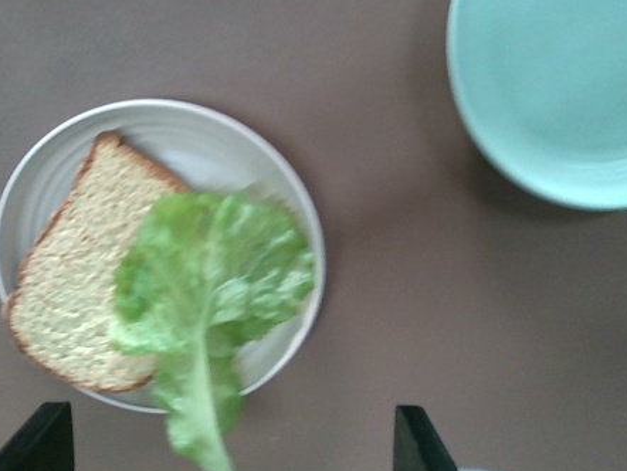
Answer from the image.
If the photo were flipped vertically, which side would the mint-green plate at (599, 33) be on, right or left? Right.
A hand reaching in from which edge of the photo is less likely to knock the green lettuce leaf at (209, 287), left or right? Right.
